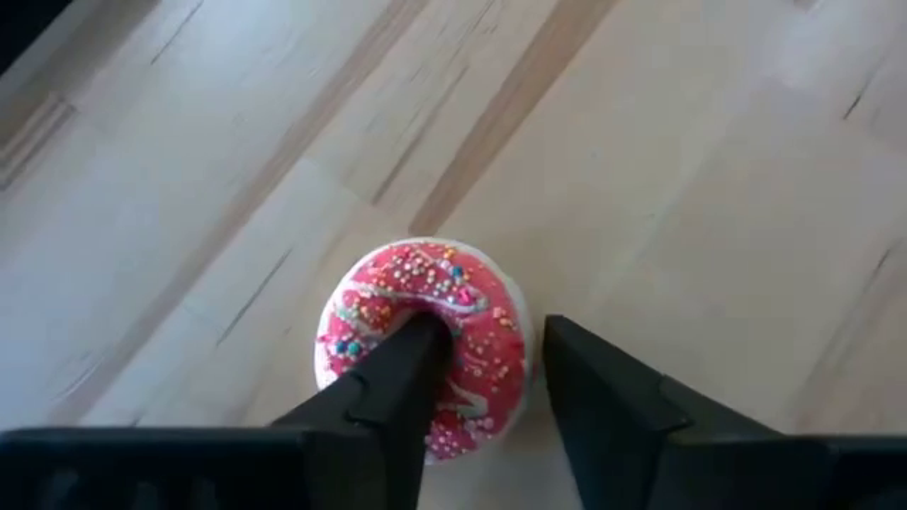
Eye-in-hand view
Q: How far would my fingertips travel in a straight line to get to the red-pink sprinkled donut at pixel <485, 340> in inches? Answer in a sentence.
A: The fingertips are 0.5 inches from the red-pink sprinkled donut at pixel <485, 340>.
